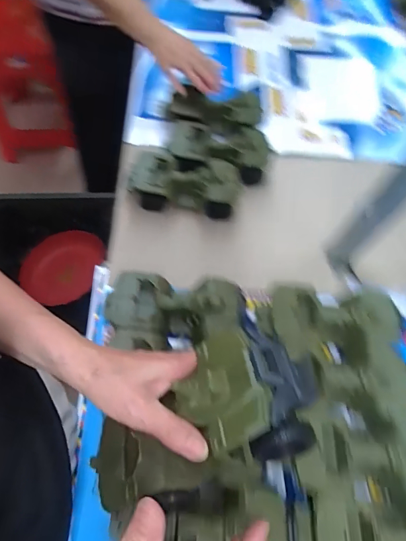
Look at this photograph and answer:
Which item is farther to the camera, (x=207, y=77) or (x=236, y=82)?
(x=236, y=82)

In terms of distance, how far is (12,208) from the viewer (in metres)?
1.084

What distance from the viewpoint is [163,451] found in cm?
31.7

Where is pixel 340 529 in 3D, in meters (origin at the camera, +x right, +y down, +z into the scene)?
(0.142, 0.266, 0.452)

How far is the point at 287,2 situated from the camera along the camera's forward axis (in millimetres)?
887

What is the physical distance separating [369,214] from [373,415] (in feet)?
0.829

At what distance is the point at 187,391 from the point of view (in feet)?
0.916

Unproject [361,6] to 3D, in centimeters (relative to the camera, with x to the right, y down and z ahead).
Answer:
(39.4, -65.9, 91.7)

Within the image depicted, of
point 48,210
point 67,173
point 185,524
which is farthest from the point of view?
point 67,173

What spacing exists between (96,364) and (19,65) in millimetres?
1264

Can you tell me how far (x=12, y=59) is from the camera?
3.815 ft

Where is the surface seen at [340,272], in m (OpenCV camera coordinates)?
(0.216, -0.001, 0.637)

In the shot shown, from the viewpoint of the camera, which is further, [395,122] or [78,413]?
[395,122]

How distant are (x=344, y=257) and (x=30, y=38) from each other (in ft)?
3.688

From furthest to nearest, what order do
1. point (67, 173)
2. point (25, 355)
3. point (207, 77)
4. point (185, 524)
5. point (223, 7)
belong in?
point (67, 173) > point (223, 7) > point (207, 77) > point (185, 524) > point (25, 355)

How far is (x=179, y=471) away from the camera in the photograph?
313mm

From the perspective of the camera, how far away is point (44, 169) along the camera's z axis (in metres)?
1.493

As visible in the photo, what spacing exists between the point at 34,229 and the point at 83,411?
75.2cm

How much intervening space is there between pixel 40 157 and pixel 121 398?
55.05 inches

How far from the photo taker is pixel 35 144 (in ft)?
4.646

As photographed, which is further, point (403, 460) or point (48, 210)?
point (48, 210)

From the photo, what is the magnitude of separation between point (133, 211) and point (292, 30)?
24.57 inches

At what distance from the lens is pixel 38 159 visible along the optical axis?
1462 mm
